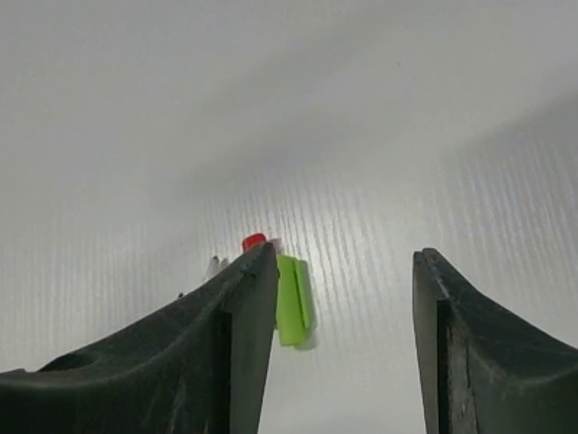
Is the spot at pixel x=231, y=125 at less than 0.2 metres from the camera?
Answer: no
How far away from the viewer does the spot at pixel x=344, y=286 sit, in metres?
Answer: Close to 0.254 metres.
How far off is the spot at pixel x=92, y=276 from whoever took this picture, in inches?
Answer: About 13.2 inches.
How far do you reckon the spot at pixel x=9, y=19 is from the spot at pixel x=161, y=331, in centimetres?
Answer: Roughly 42.9 centimetres in a straight line.
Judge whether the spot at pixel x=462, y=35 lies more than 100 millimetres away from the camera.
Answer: yes
